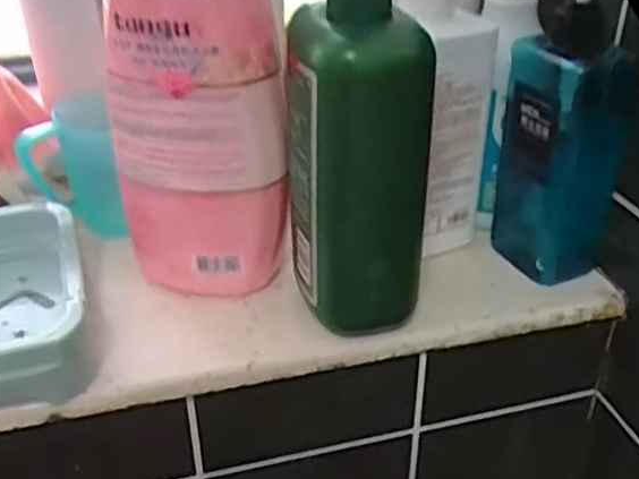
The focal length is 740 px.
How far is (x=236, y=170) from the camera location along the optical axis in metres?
0.449

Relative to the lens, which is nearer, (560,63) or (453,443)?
(560,63)

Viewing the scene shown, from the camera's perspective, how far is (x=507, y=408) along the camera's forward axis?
52.7cm

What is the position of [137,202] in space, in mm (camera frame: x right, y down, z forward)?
(-116, -24, 469)

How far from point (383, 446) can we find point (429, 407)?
1.73 inches

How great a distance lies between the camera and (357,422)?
491 millimetres

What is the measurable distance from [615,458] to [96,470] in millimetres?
395

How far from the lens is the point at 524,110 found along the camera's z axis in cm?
46.7

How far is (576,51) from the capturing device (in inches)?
17.39

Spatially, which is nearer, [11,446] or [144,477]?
[11,446]

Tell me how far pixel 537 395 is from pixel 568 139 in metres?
0.189

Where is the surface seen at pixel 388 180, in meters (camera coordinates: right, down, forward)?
(0.039, -0.033, 0.413)

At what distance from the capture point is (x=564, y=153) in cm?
46.0

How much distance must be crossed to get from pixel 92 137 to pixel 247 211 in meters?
0.144

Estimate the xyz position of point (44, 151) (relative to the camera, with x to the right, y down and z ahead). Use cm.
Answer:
(-19.9, -6.4, 53.4)

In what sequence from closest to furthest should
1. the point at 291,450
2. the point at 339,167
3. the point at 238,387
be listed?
the point at 339,167, the point at 238,387, the point at 291,450

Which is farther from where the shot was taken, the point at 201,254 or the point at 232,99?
the point at 201,254

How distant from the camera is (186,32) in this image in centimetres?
40.2

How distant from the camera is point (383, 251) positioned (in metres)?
0.434

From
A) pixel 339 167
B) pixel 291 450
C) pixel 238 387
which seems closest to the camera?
pixel 339 167

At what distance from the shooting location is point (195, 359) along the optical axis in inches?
17.47

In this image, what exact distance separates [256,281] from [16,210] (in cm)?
16.9
